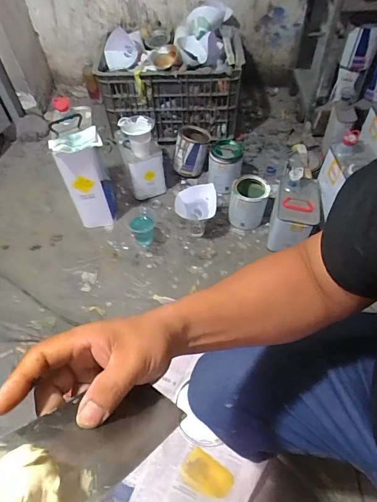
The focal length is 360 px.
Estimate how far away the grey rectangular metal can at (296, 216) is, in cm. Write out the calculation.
Edge pixels: (291, 171), (271, 251)
Real size ~ 23.8 cm
Apparent size = sqrt((291 - 271)**2 + (251 - 171)**2) = 82 px
Distance = focal length * real size / apparent size = 360 * 23.8 / 82 = 104.5 cm
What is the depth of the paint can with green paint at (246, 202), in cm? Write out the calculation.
Edge pixels: (249, 174), (249, 230)
Real size ~ 16.7 cm
Apparent size = 230 - 174 = 56 px
Distance = focal length * real size / apparent size = 360 * 16.7 / 56 = 107.4 cm
